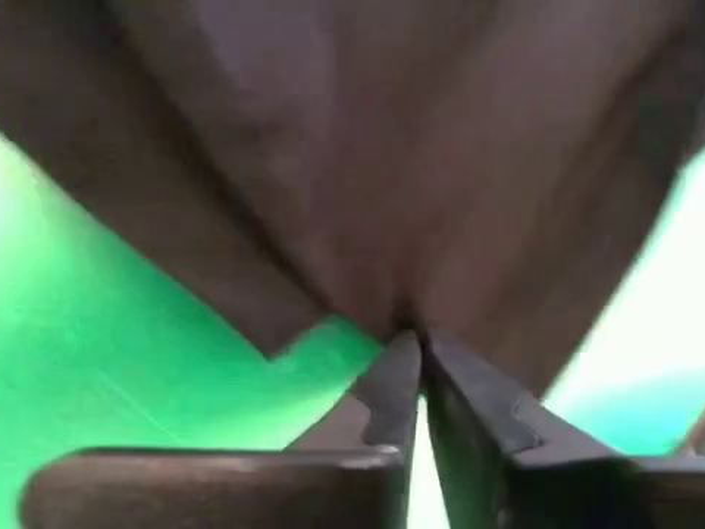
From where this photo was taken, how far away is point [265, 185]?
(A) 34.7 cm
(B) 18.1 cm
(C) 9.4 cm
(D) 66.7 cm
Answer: C
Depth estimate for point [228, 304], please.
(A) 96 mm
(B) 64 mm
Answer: A
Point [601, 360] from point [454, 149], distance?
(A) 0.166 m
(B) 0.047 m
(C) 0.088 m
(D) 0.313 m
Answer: C
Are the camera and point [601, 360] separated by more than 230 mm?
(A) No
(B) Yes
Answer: A
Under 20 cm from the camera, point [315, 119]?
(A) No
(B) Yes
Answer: B
